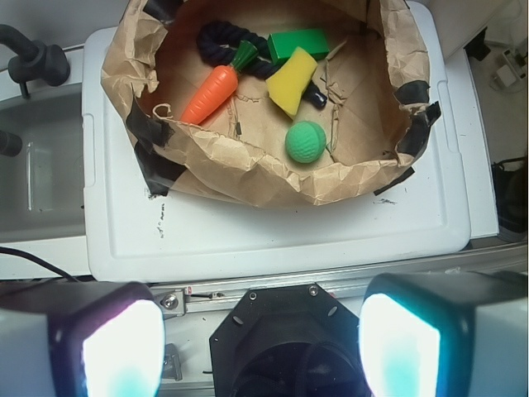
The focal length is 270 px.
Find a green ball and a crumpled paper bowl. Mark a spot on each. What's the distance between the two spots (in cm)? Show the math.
Green ball: pixel (306, 141), depth ≈ 26.3 cm
Crumpled paper bowl: pixel (232, 160), depth ≈ 18.6 cm
Difference across the image ≈ 7.2 cm
Depth difference = 26.3 - 18.6 = 7.7 cm
Straight-line distance = √(difference across the image² + depth difference²) = √(7.2² + 7.7²) = 10.5 cm
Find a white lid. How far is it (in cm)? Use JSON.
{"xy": [273, 236], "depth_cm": 28.0}
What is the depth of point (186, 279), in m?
0.278
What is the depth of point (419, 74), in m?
0.191
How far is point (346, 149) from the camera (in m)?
0.288
